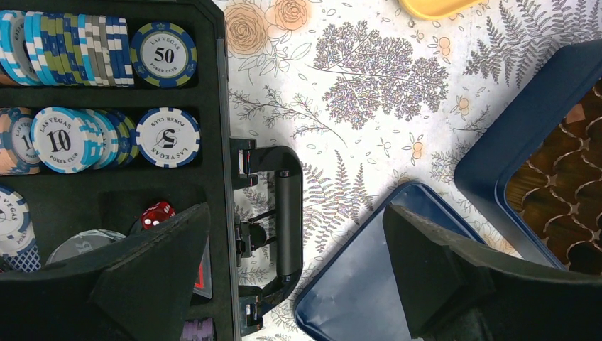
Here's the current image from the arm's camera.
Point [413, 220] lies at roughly 11.4 cm from the camera.
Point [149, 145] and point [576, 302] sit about 21.1 cm from each other.
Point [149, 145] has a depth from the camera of 19.8 cm.
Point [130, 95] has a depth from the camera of 18.8 cm.
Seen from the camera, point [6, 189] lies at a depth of 18.2 cm.
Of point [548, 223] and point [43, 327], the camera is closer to point [43, 327].
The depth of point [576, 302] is 4.8 cm.
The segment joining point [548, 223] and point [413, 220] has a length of 27.1 cm.
